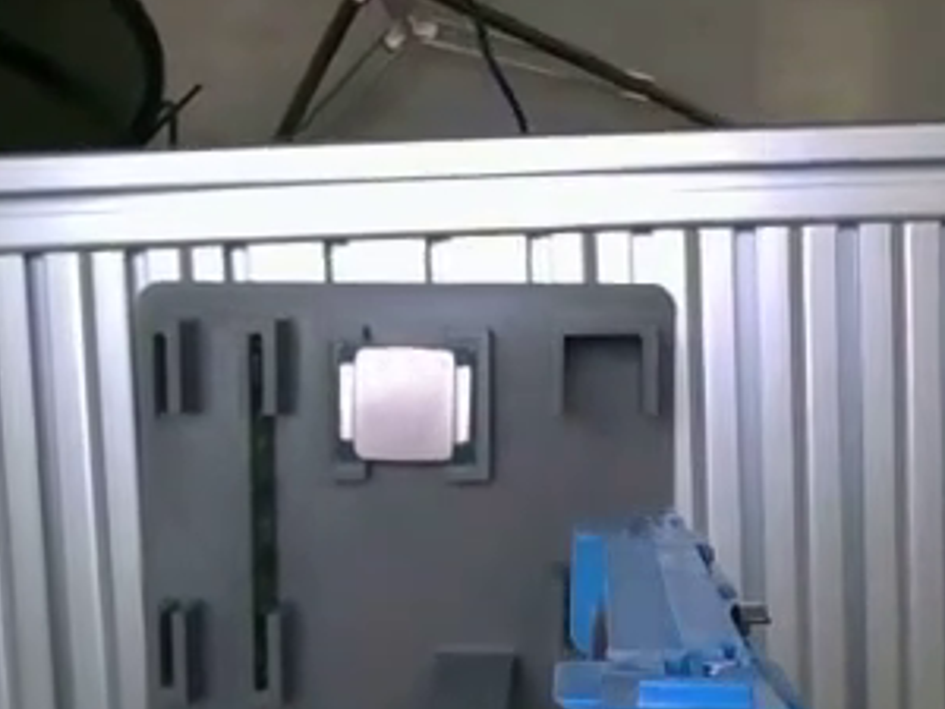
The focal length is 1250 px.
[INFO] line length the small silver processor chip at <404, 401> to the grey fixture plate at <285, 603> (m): 0.092
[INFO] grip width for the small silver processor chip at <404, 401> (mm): 46
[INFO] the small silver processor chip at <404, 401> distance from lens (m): 0.472
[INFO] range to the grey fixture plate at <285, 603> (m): 0.483
